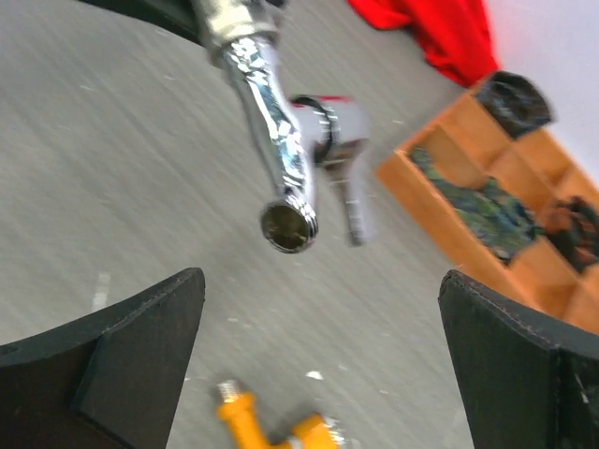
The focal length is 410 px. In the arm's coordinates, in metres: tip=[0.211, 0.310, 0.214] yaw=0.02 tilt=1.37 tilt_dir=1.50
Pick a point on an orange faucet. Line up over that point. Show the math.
Orange faucet: at (307, 430)
Spot straight below the gripper: (213, 361)
Gap right in the image ≈ 0.068 m
Gap up in the image ≈ -0.047 m
Image right, in the arm's axes = (cos(yaw), sin(yaw)) = (cos(0.02), sin(0.02)) = (1.000, 0.020)
Image up, in the arm's axes = (-sin(yaw), cos(yaw)) = (-0.020, 1.000)
Move = gap right · image right + gap up · image up = 0.068 · (1.000, 0.020) + (-0.047) · (-0.020, 1.000) = (0.069, -0.046) m
Goal = tip + move = (0.211, 0.310) + (0.069, -0.046) = (0.280, 0.264) m
Distance to move = √(0.069² + (-0.046)²) = 0.083 m
Lined up before the move (within 0.02 m)? 0.083 ≥ 0.02, so no
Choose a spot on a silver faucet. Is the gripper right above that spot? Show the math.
Silver faucet: at (307, 130)
Spot straight below the gripper: (213, 361)
Gap right in the image ≈ -0.016 m (as if seen from straight overhead; perspective puts the point's pixel right of the landing spot)
Gap up in the image ≈ 0.042 m
Image right, in the arm's axes = (cos(yaw), sin(yaw)) = (cos(0.02), sin(0.02)) = (1.000, 0.020)
Image up, in the arm's axes = (-sin(yaw), cos(yaw)) = (-0.020, 1.000)
Move = gap right · image right + gap up · image up = -0.016 · (1.000, 0.020) + 0.042 · (-0.020, 1.000) = (-0.017, 0.042) m
Goal = tip + move = (0.211, 0.310) + (-0.017, 0.042) = (0.194, 0.352) m
Distance to move = √((-0.017)² + 0.042²) = 0.045 m
Lined up (within 0.02 m)? 0.045 ≥ 0.02, so no
